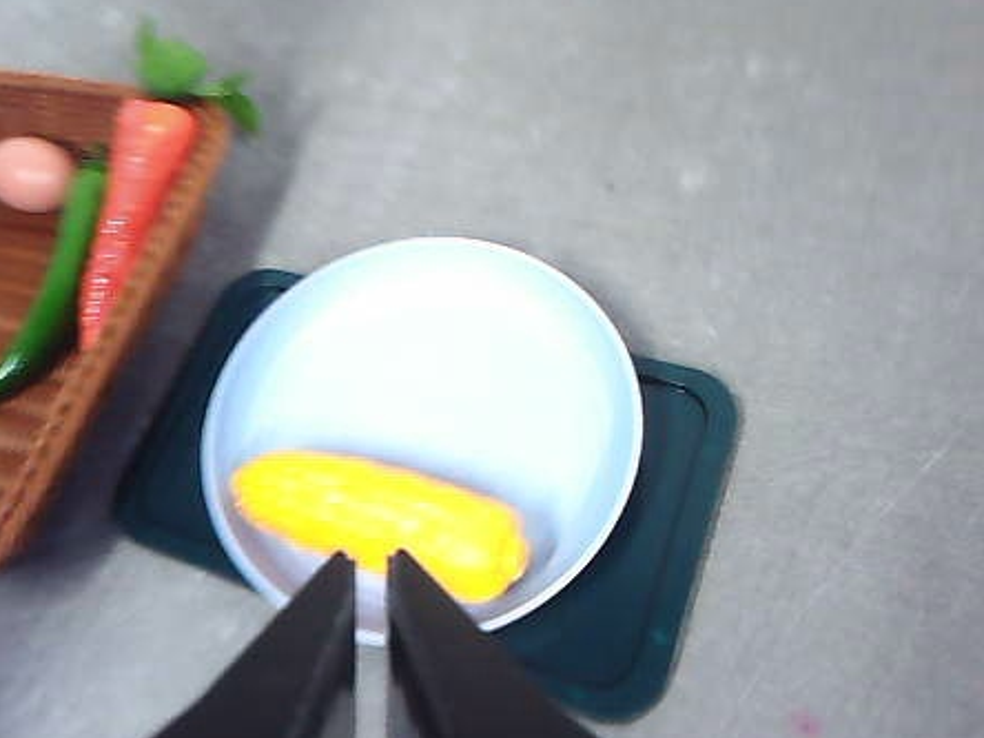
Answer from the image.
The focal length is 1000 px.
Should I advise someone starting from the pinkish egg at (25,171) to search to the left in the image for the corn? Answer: No
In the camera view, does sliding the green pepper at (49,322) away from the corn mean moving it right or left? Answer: Left
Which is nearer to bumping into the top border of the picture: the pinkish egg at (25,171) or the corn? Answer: The pinkish egg
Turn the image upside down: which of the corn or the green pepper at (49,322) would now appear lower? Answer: The green pepper
